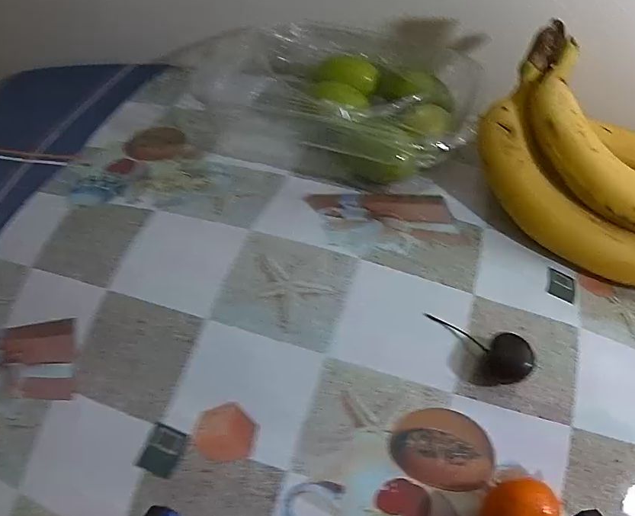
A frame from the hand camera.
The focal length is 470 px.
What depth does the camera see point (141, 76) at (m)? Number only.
0.416
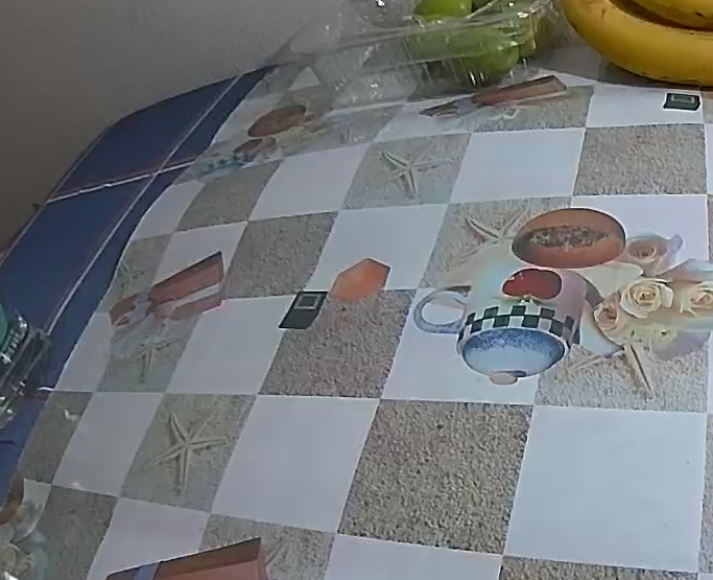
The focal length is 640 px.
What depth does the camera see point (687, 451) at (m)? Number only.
0.191
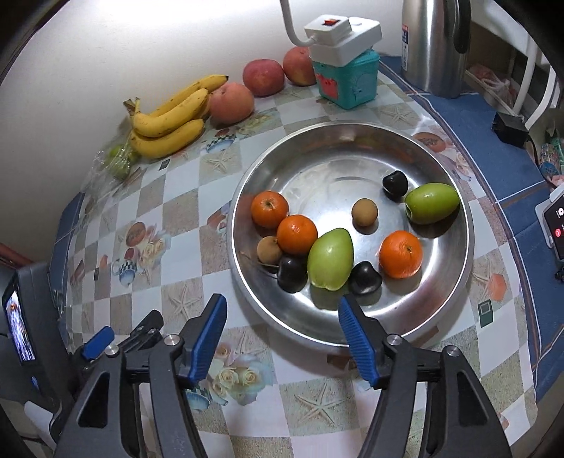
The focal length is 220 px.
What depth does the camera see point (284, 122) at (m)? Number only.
0.272
